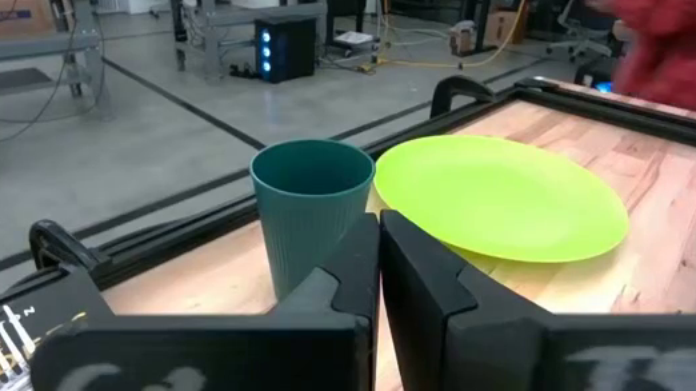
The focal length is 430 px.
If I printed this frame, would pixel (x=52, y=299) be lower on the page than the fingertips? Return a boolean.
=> True.
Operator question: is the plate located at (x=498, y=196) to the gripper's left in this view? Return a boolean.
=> false
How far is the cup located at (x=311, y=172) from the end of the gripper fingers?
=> I'd put it at 207 millimeters.
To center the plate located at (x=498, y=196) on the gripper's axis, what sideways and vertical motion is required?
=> You'd move 160 millimeters right and 144 millimeters down.
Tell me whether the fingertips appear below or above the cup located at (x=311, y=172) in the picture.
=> In the picture, the fingertips are below the cup located at (x=311, y=172).
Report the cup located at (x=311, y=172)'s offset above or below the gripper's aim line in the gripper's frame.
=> Move the gripper 64 millimeters down.
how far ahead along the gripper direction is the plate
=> The plate is 323 millimeters ahead.
